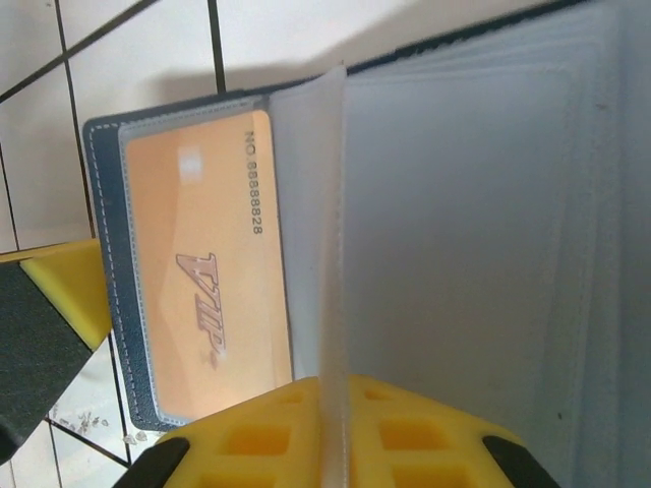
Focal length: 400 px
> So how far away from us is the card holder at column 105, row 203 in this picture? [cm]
12.5
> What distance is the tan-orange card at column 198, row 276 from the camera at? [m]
0.113
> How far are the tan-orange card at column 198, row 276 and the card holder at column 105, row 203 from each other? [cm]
4.1
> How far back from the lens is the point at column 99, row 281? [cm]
13.8
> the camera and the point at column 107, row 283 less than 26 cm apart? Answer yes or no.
yes
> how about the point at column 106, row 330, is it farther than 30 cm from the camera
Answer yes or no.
no
